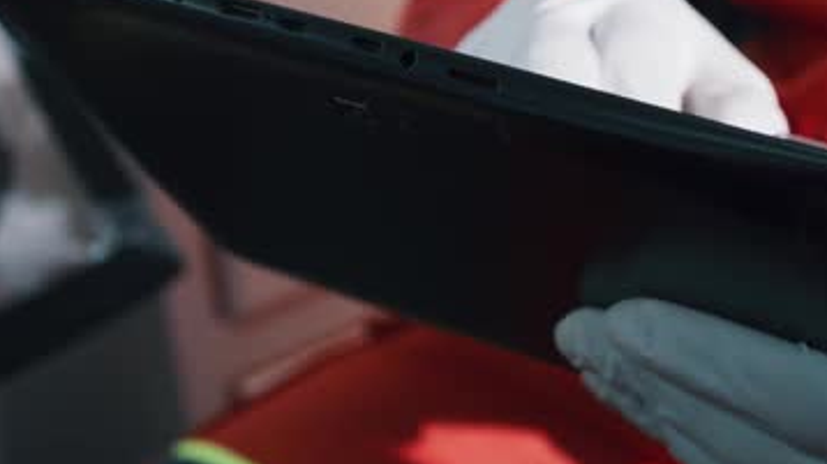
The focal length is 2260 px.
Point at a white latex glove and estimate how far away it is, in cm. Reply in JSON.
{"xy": [627, 42], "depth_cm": 78.0}
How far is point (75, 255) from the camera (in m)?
1.176
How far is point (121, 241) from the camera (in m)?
1.185
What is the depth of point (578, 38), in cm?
78.1
